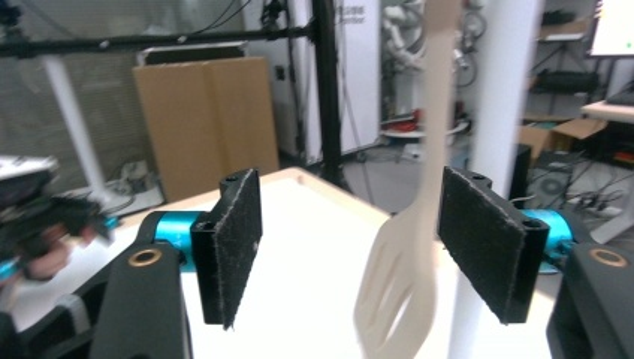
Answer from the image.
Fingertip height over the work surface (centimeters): 24
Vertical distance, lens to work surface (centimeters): 30
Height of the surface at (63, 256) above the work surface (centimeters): 7
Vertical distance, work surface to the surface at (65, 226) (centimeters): 11
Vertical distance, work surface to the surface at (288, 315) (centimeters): 0
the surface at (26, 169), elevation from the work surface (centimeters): 19
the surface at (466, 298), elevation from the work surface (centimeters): 15
